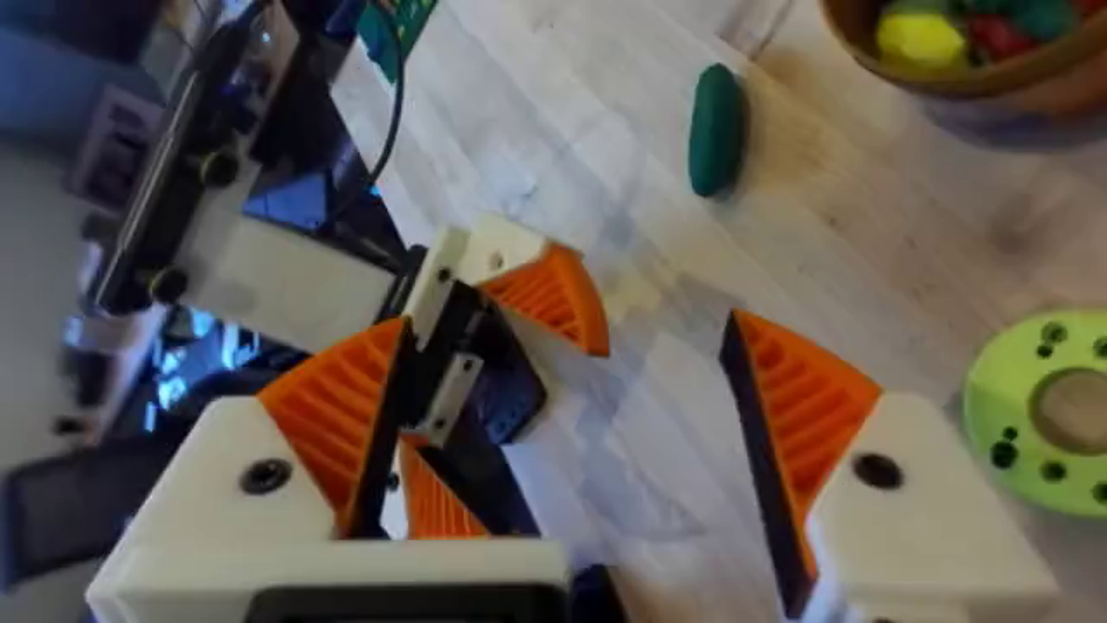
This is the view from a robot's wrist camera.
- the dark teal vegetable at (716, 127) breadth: 1.5 inches
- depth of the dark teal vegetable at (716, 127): 16.1 inches
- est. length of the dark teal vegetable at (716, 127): 3.4 inches
